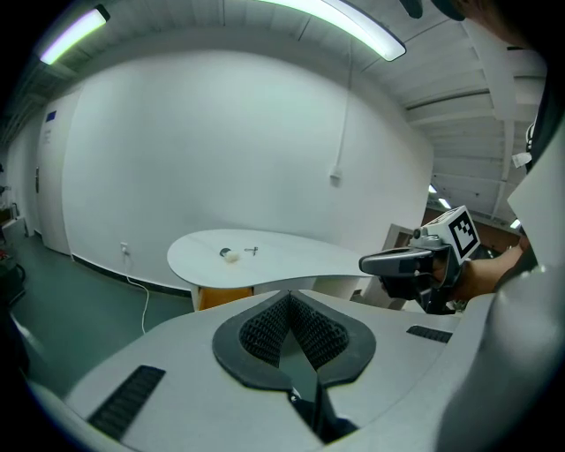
The depth of the spot at pixel [331, 126] is 94.4 centimeters.
From where the picture was taken, the spot at pixel [384, 213] is about 133.3 centimeters away.
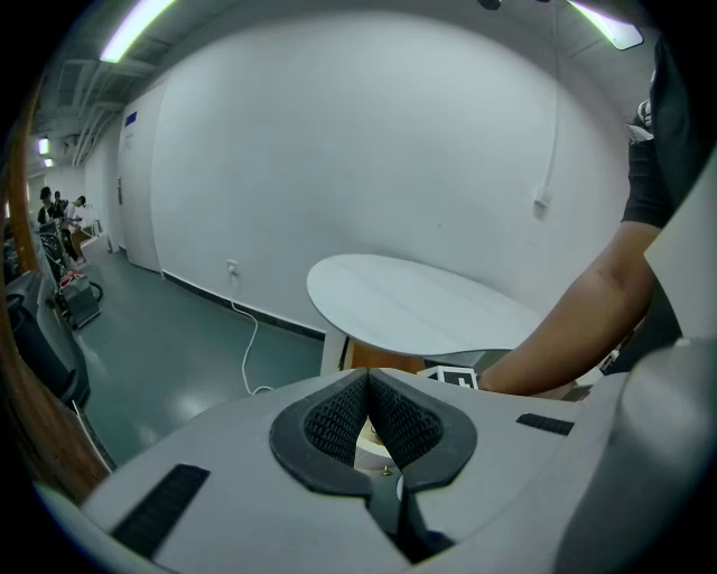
The depth of the spot at pixel [421, 244] is 84.3 centimeters.
From where the picture was taken, the spot at pixel [494, 227] is about 73.4 centimeters away.
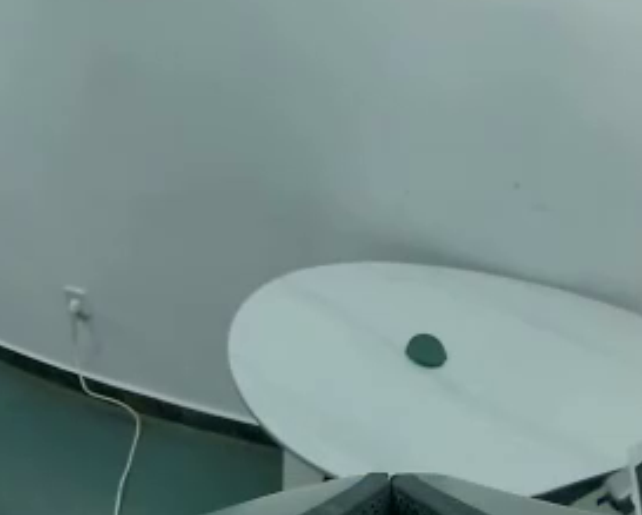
The depth of the spot at pixel [485, 151] is 74.2 centimeters.
From where the picture was taken, the spot at pixel [349, 309] is about 55.9 centimeters away.
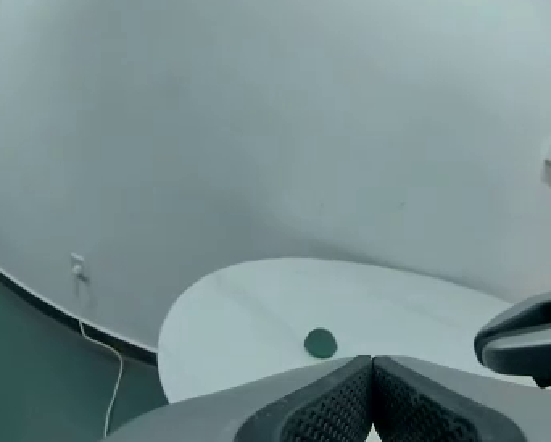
The depth of the spot at pixel [197, 373] is 31.4 centimeters.
From where the picture was taken, the spot at pixel [506, 350] is about 9.2 centimeters away.
